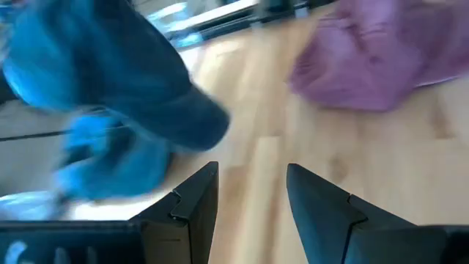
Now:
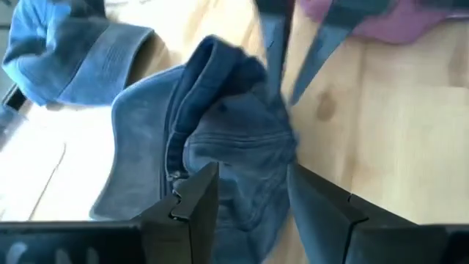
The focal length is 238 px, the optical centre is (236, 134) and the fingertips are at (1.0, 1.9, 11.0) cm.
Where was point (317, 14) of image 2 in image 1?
[311, 97]
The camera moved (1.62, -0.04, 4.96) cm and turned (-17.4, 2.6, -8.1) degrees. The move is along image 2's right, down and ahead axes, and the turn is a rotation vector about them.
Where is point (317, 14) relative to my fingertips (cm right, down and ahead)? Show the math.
Same point in image 1: (311, 97)
Lens distortion: small, but the point shifts too little to triangulate reliably
Estimated depth: about 25.0 cm
Right of the camera = (x - centre x) * depth / focal length = (317 - 236) * 25.0 / 238 = 8.5 cm
Down from the camera = (y - centre y) * depth / focal length = (14 - 134) * 25.0 / 238 = -12.6 cm
From the fingertips = (right, down, depth) - fingertips = (8.5, -12.6, 25.0) - (1.0, 1.9, 11.0) = (7.5, -14.5, 14.0) cm
Would closing now pinch that exact spot? no
